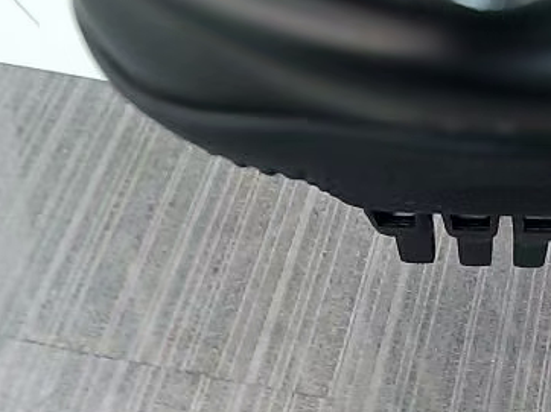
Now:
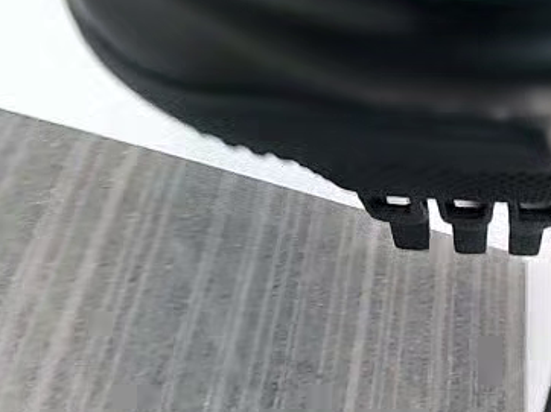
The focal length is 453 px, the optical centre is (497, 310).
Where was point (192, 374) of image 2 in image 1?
[482, 336]
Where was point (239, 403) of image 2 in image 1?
[516, 363]
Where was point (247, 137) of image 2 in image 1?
on the gripper
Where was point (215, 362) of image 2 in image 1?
[498, 327]
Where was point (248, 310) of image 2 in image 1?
[521, 284]
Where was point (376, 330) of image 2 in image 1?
out of view
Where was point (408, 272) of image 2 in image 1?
out of view
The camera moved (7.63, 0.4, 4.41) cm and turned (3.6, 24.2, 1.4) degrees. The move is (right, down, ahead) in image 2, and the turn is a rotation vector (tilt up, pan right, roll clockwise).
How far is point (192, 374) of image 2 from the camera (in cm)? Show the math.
In image 1: (482, 336)
Lens distortion: small
Without the rotation = (482, 336) rotated by (-3.6, -24.2, -1.4) degrees = (275, 373)
Shift in x = 275 − 192 = 83 px
Pixels from centre = 275 − 497 = -222 px
Depth = (focal length × move right − pixels from centre × move ahead) / shift = (453 × 7.63 − (-222) × 4.41) / 83 = (3456.39 − (-979.02)) / 83 = 4435.41 / 83 = 53.4 cm
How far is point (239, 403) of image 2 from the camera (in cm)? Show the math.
In image 1: (516, 363)
Lens distortion: small
Without the rotation = (516, 363) rotated by (-3.6, -24.2, -1.4) degrees = (317, 400)
Shift in x = 317 − 239 = 78 px
Pixels from centre = 317 − 497 = -180 px
Depth = (focal length × move right − pixels from centre × move ahead) / shift = (453 × 7.63 − (-180) × 4.41) / 78 = (3456.39 − (-793.8)) / 78 = 4250.19 / 78 = 54.5 cm
